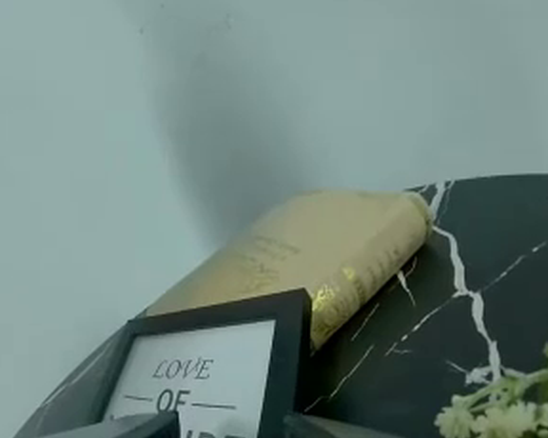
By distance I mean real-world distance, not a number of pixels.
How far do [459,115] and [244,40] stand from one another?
0.269m

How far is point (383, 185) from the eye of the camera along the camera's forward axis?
374 millimetres

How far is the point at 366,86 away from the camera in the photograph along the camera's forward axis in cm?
32.8

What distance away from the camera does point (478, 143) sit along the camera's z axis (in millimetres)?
304

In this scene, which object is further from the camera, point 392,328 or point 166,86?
point 166,86

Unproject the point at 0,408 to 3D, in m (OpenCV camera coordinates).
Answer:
(-1.185, 0.802, 0.738)

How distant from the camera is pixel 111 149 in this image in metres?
0.558

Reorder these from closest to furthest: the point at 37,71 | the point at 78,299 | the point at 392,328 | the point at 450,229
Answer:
1. the point at 392,328
2. the point at 450,229
3. the point at 37,71
4. the point at 78,299

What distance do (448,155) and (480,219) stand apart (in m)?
0.143

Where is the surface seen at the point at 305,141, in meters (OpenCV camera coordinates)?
(0.043, -0.104, 0.394)

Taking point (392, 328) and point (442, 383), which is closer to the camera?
point (442, 383)

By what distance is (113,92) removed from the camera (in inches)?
18.66

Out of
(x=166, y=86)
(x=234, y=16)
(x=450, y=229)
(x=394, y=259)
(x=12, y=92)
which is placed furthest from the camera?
(x=12, y=92)

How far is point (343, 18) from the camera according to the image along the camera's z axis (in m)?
0.299

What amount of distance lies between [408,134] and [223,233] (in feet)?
1.167

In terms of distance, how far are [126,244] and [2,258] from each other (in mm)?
671

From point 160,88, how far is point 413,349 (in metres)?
0.485

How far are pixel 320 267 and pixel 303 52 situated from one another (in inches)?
10.83

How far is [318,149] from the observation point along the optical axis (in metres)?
0.392

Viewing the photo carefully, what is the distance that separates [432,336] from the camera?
146 millimetres

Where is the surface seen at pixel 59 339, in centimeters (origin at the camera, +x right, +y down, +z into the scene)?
(-89.4, 48.9, 92.8)

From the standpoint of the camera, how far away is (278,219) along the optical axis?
0.282 metres

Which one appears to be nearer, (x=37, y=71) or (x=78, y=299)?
(x=37, y=71)
